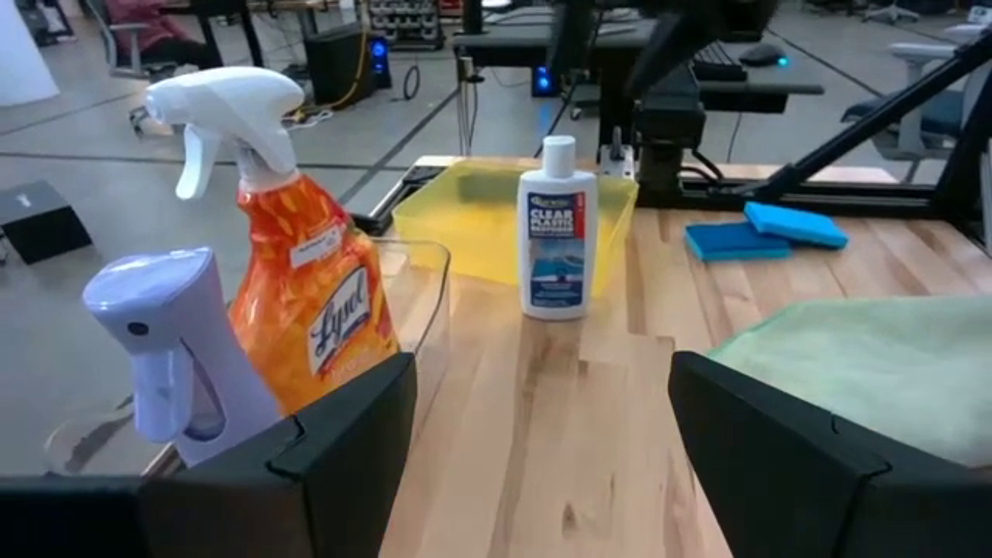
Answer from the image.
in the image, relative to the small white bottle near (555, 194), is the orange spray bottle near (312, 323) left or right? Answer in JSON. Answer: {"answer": "left"}
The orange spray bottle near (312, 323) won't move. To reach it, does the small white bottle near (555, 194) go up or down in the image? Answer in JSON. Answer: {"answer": "down"}
